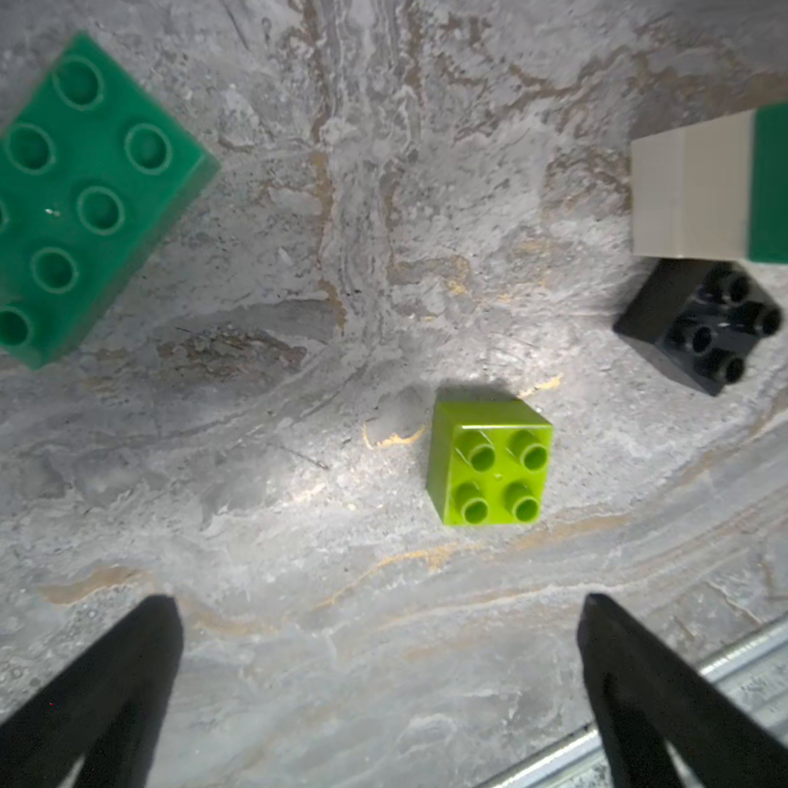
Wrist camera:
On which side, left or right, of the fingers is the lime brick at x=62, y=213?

Relative to my fingers, the lime brick at x=62, y=213 is on my left.

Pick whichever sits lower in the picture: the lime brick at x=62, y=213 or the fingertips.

In the picture, the fingertips appear lower than the lime brick at x=62, y=213.

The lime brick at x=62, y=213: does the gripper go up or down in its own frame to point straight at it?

In the gripper frame, pointing straight at the lime brick at x=62, y=213 requires the gripper to move up.

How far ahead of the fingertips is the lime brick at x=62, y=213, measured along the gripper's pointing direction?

The remaining forward travel before the fingers are even with the lime brick at x=62, y=213 is 3.8 cm.

